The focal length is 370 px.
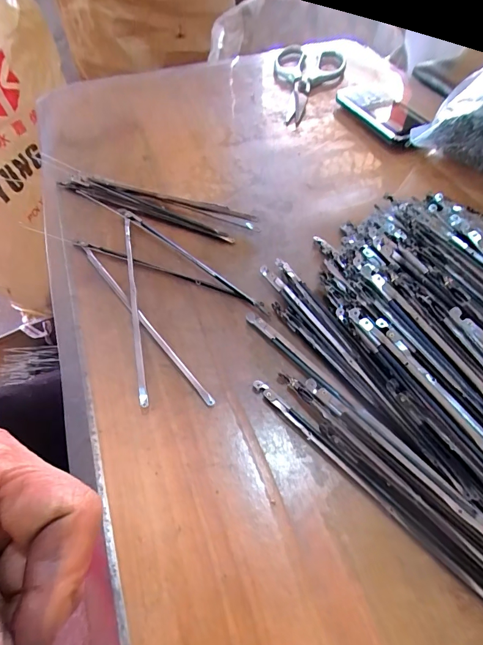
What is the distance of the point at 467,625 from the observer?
0.167 m

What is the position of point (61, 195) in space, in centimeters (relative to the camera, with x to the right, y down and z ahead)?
(-17.6, -12.4, 36.1)

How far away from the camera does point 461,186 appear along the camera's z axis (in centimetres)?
37.0

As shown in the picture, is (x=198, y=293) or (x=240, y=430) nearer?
(x=240, y=430)

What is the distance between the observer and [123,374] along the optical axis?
245mm

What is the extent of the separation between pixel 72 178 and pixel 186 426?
272 mm

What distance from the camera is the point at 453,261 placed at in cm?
24.0

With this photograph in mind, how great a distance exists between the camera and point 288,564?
180mm

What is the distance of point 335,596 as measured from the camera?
17.2cm

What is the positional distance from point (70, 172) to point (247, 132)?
7.68 inches

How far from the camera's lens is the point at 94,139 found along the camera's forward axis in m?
0.425

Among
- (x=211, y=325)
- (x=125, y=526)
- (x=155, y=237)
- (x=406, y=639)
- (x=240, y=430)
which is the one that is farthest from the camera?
(x=155, y=237)

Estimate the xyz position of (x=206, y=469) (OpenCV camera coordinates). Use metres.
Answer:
(-0.020, 0.084, 0.211)

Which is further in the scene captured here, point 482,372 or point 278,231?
point 278,231

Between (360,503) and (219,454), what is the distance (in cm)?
8.1

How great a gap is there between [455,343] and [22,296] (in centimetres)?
97.8

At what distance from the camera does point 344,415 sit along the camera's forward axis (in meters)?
0.215

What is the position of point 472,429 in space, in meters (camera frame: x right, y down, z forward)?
(0.122, 0.056, 0.195)

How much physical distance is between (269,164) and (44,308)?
0.816m

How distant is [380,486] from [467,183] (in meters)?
0.327

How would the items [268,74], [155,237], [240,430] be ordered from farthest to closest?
1. [268,74]
2. [155,237]
3. [240,430]

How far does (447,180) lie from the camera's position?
1.222 feet

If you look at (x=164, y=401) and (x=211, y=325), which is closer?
(x=164, y=401)
